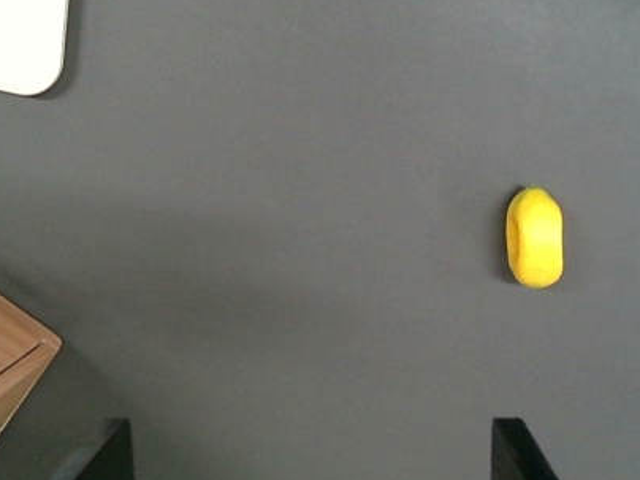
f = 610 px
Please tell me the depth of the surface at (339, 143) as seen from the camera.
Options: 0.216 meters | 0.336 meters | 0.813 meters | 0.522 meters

0.522 meters

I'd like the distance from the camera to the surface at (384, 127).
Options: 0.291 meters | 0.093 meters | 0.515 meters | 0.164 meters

0.515 meters

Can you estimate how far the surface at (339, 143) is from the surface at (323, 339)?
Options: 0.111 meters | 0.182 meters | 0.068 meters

0.182 meters

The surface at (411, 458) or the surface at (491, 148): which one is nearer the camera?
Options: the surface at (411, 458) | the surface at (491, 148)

the surface at (491, 148)

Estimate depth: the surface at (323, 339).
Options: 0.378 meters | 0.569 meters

0.569 meters

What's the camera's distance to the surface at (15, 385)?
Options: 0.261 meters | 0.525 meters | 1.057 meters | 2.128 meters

0.525 meters

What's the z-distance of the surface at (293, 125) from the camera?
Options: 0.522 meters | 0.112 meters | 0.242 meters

0.522 meters

